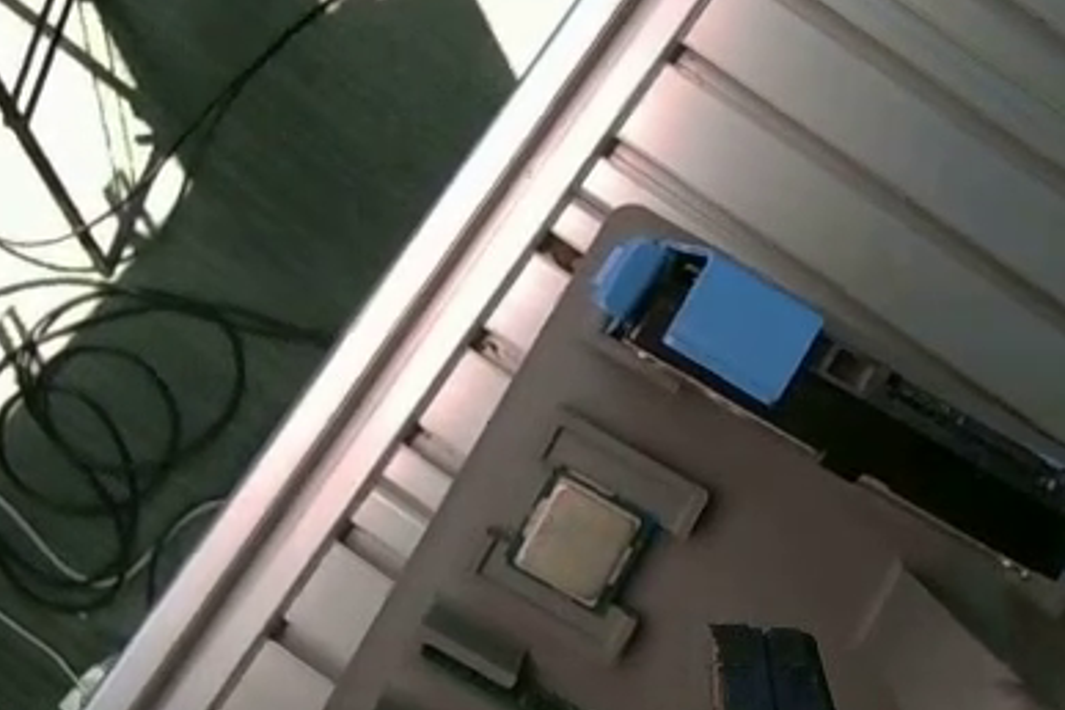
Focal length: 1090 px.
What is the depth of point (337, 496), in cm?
37.0
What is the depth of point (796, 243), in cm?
37.6
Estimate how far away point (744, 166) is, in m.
0.378
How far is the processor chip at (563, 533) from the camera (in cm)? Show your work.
True size ≈ 3.5 cm
Edge pixels: (530, 514), (623, 568)
Size in pixels = sqrt((623 - 530)^2 + (568 - 514)^2) = 108 px
Depth = focal length * true size / size in pixels = 1090 * 3.5 / 108 = 35.3 cm
